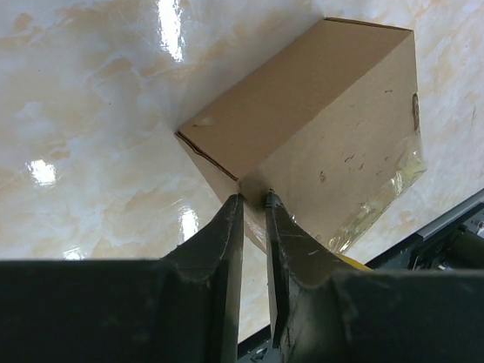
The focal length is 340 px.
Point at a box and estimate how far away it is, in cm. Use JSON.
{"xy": [315, 128], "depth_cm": 14.7}
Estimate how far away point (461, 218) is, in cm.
50.5
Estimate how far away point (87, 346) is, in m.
0.030
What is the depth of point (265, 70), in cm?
18.4
